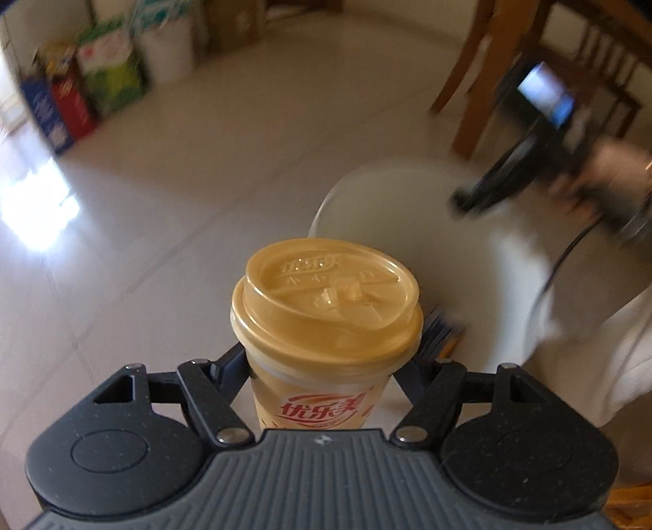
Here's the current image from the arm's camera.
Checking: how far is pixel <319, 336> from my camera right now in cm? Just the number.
9.3

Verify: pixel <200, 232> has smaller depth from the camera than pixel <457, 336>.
No

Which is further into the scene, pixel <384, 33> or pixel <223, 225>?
pixel <384, 33>

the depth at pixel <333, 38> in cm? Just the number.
128.2

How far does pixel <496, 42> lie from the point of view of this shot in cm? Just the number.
44.3

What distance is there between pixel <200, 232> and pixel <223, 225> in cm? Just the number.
5.2

